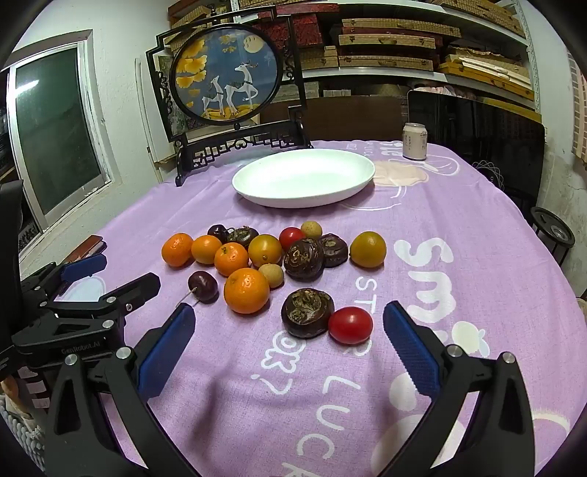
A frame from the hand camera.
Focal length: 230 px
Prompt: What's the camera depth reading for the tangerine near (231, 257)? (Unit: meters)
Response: Roughly 0.228 meters from the viewpoint.

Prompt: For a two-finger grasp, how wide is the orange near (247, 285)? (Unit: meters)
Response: That'd be about 0.039 meters.

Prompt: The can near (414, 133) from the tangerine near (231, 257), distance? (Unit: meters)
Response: Around 0.500 meters, point to point.

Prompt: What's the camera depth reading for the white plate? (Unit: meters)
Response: It's about 0.430 meters away.

